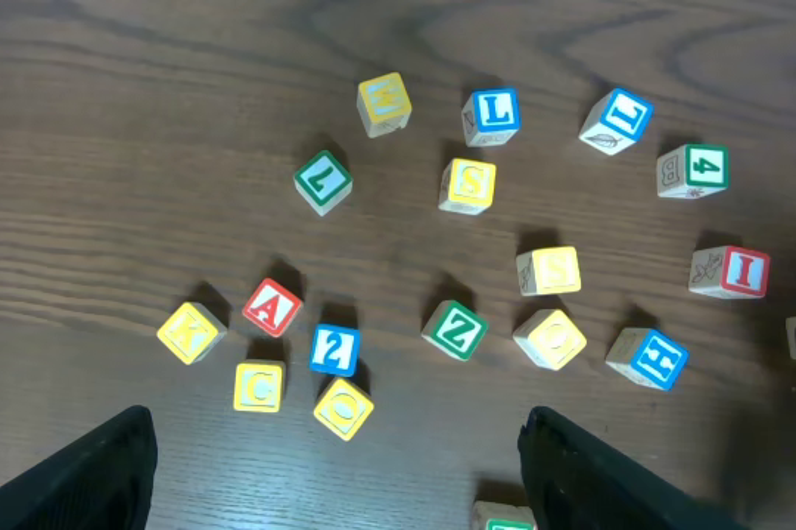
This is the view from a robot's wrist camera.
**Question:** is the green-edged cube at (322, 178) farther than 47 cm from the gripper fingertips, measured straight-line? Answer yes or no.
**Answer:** No

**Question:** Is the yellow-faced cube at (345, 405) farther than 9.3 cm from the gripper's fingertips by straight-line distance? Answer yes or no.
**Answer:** Yes

